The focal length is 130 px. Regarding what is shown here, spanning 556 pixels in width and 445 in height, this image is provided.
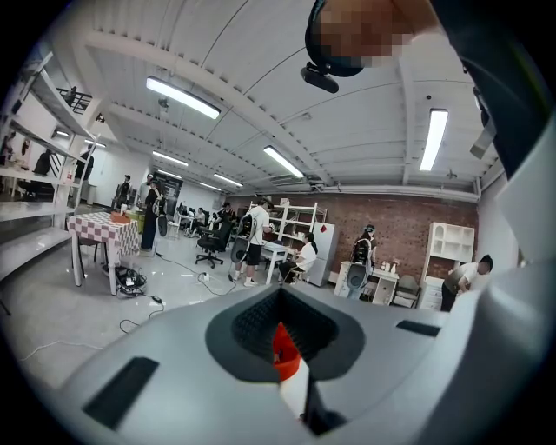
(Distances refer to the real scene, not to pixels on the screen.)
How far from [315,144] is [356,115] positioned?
0.990 m

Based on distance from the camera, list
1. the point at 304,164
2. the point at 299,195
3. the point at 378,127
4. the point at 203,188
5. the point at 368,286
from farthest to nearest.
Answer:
the point at 203,188 > the point at 299,195 > the point at 304,164 > the point at 368,286 > the point at 378,127

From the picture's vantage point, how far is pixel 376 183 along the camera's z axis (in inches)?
114.80

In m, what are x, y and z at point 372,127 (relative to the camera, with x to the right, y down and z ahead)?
(1.370, -1.386, 1.417)

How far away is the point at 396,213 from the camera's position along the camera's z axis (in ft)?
7.882

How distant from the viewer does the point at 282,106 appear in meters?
1.533

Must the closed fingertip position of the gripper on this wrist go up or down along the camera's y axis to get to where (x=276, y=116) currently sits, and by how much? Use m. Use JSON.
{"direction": "up", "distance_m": 1.741}

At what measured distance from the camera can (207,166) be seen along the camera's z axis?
14.576 ft

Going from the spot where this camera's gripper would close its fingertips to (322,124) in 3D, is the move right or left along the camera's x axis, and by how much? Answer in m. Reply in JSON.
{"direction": "right", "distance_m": 0.686}

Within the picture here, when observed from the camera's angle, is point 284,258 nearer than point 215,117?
No

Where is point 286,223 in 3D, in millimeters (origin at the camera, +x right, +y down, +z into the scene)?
(250, 64, 4214)

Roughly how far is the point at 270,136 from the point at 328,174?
182.7cm

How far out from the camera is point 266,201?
2.402 m

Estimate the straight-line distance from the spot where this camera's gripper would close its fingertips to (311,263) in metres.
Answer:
2.271

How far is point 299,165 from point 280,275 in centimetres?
274.8

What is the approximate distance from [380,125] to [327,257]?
2.648m

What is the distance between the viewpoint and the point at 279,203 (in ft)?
15.977

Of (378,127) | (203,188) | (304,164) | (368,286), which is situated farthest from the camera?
(203,188)

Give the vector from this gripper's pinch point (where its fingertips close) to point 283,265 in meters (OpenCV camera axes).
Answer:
(0.086, 0.755, 2.226)

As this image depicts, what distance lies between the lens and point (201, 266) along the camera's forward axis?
92.03 inches

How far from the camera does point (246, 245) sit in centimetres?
210.5

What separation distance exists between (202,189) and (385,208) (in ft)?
21.058

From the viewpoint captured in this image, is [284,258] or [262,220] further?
[284,258]

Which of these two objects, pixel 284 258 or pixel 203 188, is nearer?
pixel 284 258

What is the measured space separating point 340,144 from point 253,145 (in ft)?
6.114

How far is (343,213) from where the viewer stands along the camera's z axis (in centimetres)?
326.5

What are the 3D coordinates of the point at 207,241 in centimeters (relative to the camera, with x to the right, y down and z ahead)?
(-153.7, 41.8, 259.6)
